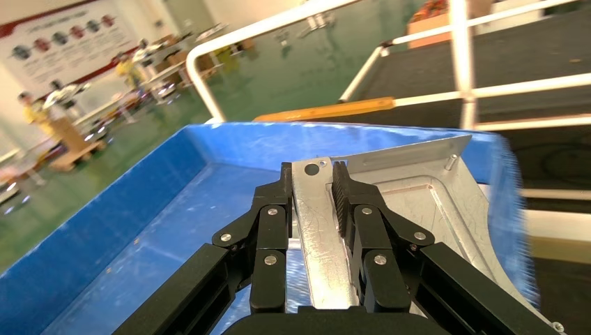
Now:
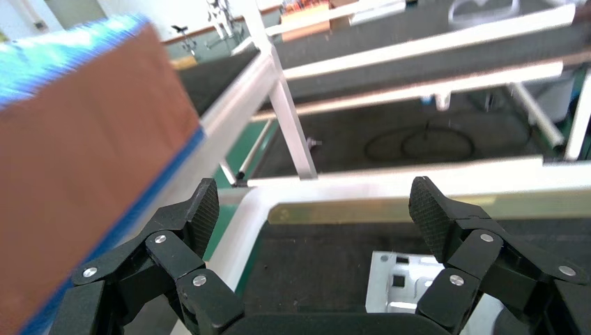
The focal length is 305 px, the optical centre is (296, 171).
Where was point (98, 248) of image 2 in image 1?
hidden
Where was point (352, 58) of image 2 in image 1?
[514, 85]
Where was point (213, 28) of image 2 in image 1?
[305, 20]
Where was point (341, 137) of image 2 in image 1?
hidden
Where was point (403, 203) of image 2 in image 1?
out of view
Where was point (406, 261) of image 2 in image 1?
out of view
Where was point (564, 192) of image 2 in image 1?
out of view
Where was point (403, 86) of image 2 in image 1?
[569, 115]
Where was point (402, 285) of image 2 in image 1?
out of view
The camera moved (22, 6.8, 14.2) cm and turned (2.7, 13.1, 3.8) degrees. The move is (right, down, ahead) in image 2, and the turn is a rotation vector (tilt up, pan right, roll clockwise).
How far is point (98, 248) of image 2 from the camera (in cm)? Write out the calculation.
Match in image 1: hidden, so can't triangulate
Depth ~ 15.8 cm
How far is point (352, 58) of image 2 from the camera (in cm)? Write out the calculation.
Match in image 1: (514, 85)
Lens distortion: small
Without the rotation = (514, 85) rotated by (-2.7, -13.1, -3.8) degrees = (416, 99)
Shift in x = 416 - 352 = 64 px
Pixels from centre = 416 - 296 = 120 px
Depth = (focal length * move right - pixels from centre * move ahead) / shift = (305 * 22 - 120 * 14.2) / 64 = (6710 - 1704) / 64 = 5006 / 64 = 78.2 cm
